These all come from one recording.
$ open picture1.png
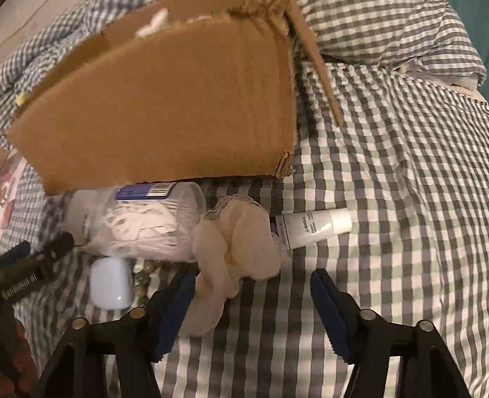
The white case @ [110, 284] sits 14.8 cm from the camera.
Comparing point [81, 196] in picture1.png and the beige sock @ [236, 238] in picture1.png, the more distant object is point [81, 196] in picture1.png.
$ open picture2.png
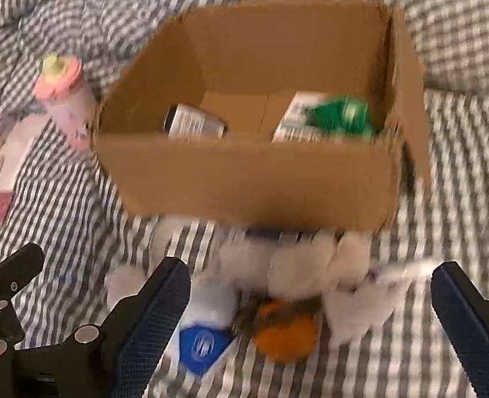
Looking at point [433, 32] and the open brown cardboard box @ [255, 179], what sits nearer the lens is the open brown cardboard box @ [255, 179].
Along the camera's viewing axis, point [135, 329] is 7.8 cm out.
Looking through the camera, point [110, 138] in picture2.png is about 28.1 cm away.
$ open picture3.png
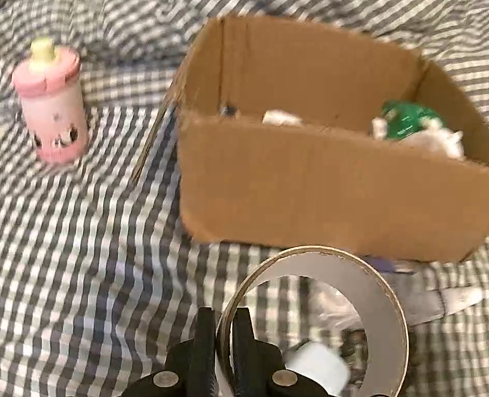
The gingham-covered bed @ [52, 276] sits 25.0 cm from the camera.
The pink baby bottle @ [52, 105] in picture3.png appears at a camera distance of 30.4 cm.
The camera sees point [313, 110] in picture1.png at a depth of 21.7 cm.
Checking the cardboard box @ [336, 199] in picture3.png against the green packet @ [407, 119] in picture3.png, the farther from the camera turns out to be the green packet.
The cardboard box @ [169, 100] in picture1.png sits 9.9 cm from the camera.
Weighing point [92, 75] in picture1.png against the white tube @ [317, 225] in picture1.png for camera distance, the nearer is point [92, 75] in picture1.png.
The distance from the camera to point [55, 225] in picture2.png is 43.7 cm.
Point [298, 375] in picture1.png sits 10.7 cm from the camera.
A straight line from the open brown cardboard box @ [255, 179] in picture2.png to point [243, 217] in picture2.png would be 5.9 cm long.
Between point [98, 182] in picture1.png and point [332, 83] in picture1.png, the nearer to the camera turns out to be point [98, 182] in picture1.png.
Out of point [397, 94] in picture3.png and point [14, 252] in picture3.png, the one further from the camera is point [397, 94] in picture3.png.
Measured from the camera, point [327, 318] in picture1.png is 7.6 cm away.
